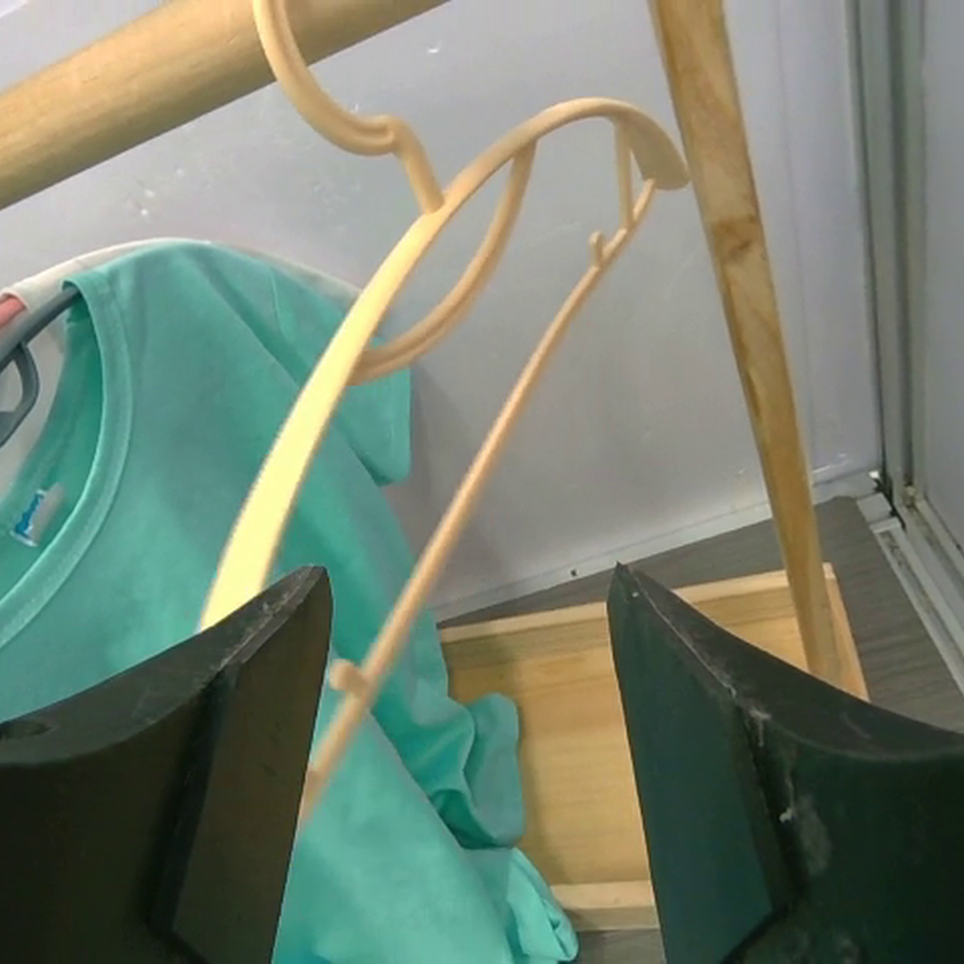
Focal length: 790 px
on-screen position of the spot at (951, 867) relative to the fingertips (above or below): below
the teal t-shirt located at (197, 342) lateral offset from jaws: left 15 cm
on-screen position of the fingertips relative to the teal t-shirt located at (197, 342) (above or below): below
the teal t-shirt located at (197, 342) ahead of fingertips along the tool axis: 25 cm
